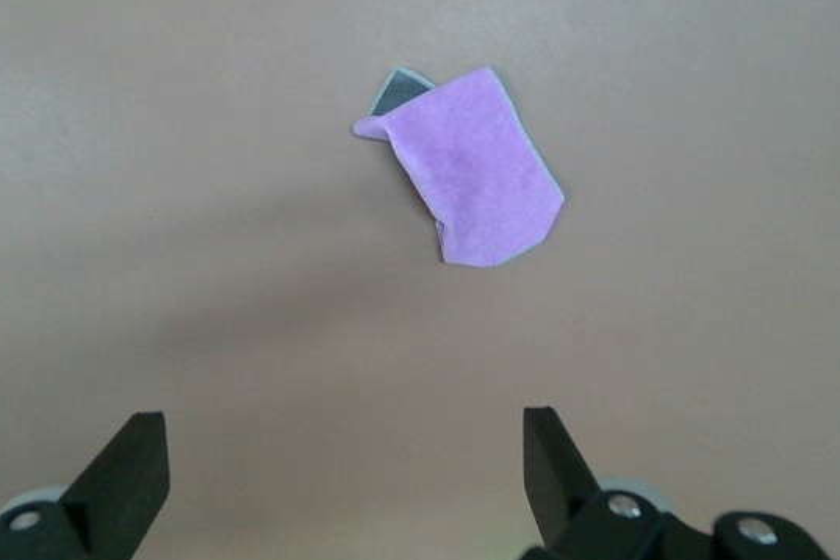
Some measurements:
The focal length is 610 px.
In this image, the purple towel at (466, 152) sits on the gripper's right.
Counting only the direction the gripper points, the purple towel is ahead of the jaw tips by 433 mm.
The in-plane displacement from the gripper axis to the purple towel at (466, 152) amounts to 91 mm to the right and 54 mm up.
